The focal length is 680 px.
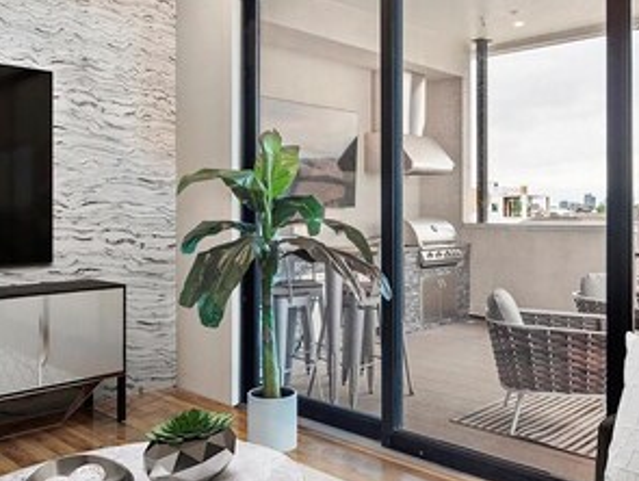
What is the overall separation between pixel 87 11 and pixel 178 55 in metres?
0.64

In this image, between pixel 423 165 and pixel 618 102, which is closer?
pixel 618 102

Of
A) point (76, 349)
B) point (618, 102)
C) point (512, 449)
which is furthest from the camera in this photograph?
point (76, 349)

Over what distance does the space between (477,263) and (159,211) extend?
2.16 meters

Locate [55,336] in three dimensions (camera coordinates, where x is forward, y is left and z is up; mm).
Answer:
(3534, 1379, -494)

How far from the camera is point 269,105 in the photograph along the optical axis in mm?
4002

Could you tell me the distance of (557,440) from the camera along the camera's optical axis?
114 inches

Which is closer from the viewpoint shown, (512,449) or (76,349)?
(512,449)

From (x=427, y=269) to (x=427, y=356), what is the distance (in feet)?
1.39

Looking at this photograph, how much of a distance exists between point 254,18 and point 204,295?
182cm

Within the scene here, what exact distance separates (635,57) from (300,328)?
2250 mm

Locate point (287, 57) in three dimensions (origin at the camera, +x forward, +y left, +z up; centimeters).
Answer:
(394, 19, 109)

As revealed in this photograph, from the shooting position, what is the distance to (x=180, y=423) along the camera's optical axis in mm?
1872

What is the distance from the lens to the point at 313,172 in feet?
12.5

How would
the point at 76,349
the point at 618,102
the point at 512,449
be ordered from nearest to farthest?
the point at 618,102, the point at 512,449, the point at 76,349

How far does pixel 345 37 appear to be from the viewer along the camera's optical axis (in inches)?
142

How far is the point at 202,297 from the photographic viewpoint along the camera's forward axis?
3.18 metres

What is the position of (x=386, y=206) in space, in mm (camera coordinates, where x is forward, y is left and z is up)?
(3377, -332, 175)

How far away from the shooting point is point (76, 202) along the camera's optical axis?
13.1 ft

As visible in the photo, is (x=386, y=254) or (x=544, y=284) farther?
(x=386, y=254)

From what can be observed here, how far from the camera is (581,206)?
2.70 m

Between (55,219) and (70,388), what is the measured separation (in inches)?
38.8

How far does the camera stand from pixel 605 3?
2.53 m
